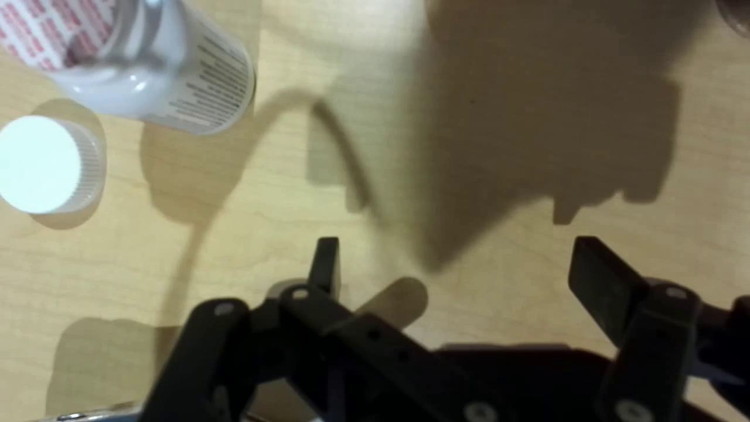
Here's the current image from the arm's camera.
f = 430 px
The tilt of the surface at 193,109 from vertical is 2 deg.
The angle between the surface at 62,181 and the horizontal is 2 deg.
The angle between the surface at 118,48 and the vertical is 16 deg.
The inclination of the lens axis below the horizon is 85 deg.
